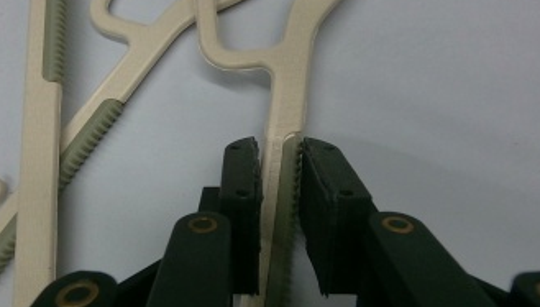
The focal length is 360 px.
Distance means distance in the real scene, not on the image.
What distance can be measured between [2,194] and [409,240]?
119 millimetres

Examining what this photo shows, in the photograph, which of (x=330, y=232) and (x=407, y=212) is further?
(x=407, y=212)

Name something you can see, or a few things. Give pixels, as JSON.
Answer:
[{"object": "cream hanger", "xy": [288, 105]}]

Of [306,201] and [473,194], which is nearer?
[306,201]

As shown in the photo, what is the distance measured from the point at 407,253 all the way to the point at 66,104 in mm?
113

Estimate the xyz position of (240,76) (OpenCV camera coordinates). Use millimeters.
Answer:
(-10, -26, 119)

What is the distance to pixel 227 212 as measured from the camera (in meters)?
0.073

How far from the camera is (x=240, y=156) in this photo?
0.086 metres

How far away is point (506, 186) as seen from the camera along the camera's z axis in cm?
11.1

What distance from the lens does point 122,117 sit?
0.380 feet

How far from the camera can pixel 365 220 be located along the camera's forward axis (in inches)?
2.87

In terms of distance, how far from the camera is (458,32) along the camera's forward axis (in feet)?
0.405

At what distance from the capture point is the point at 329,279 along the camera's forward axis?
76 mm

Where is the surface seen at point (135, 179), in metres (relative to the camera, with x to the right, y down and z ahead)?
(-0.043, 0.008, 0.111)

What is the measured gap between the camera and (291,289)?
0.293 ft

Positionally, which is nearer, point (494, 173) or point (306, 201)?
point (306, 201)

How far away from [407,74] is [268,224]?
70 mm

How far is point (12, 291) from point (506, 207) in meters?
0.144
